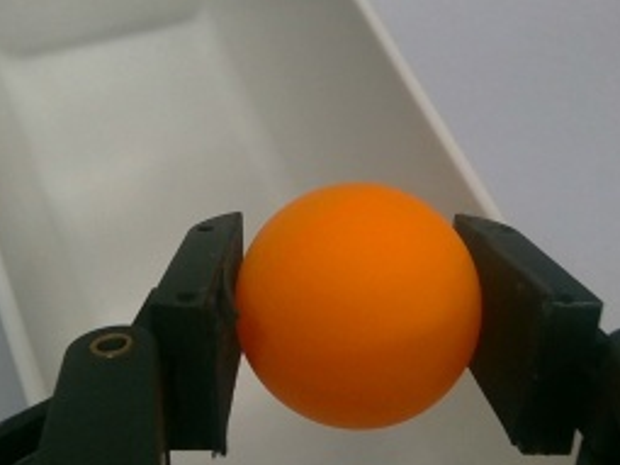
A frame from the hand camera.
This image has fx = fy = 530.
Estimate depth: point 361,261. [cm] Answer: approximately 8.4 cm
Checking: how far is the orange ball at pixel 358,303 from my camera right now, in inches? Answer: approximately 3.2 in
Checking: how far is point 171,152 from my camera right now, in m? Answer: approximately 0.213 m
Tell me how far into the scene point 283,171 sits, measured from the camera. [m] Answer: approximately 0.219 m
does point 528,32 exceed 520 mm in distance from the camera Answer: no
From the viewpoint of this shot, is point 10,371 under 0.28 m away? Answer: yes
